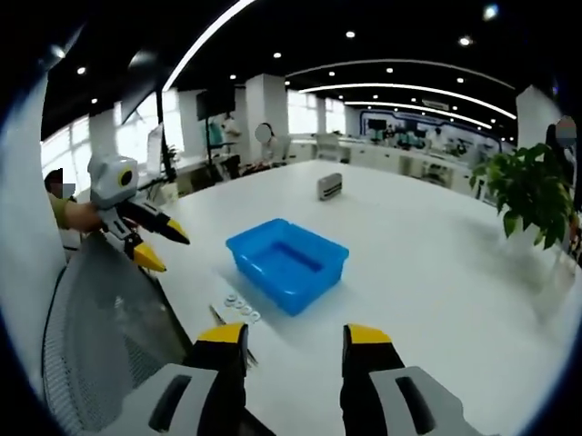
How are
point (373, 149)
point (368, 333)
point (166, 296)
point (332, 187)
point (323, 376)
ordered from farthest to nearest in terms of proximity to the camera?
point (373, 149), point (332, 187), point (166, 296), point (323, 376), point (368, 333)

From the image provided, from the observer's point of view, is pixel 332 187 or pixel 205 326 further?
pixel 332 187

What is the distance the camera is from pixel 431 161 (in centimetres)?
216.9

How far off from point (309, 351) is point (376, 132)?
597.6cm

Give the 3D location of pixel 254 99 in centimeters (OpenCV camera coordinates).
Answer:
(-89.3, -305.1, 354.2)

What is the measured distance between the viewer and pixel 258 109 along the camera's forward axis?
141.32 inches

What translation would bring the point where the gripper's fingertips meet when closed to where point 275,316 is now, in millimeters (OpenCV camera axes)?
(-29, 50, 114)

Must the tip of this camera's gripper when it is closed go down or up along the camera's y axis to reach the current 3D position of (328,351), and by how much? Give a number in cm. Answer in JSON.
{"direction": "down", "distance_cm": 7.6}

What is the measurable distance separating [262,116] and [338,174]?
3916mm

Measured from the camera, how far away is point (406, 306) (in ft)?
0.757

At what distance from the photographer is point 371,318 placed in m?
0.225

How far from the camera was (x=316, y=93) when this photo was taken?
5075 millimetres

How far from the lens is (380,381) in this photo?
46 mm

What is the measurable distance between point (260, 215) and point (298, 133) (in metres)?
5.574

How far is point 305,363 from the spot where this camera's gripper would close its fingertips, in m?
0.100

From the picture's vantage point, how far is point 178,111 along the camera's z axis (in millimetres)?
3117

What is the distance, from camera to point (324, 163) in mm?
1196

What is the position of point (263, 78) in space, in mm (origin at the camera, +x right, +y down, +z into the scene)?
(-652, -3355, 3130)

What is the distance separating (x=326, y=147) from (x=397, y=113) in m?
4.082

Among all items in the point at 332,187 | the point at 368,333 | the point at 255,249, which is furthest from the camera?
the point at 332,187

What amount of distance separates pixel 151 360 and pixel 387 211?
0.630 meters

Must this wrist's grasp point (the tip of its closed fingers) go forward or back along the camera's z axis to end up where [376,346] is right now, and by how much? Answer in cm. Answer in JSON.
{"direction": "back", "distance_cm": 5.4}

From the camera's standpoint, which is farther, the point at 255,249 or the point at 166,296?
the point at 255,249

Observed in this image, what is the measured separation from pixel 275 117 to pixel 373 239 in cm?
435.0

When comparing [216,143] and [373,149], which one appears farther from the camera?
[373,149]

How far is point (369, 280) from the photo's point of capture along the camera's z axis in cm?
28.8

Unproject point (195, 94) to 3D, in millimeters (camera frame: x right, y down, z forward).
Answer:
(-2317, -3266, 3212)
